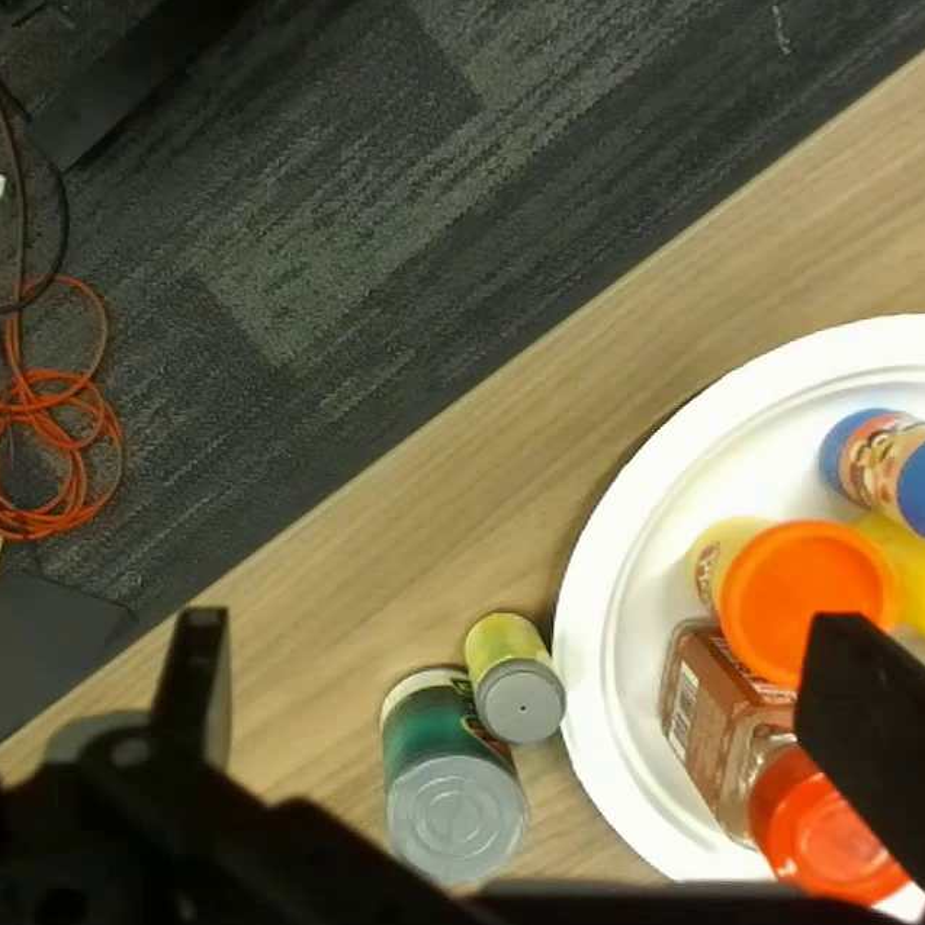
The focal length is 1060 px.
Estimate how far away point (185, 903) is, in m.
0.098
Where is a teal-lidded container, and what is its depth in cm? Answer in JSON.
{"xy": [452, 786], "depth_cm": 32.8}
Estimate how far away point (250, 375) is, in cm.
143.3
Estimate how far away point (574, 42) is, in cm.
130.6
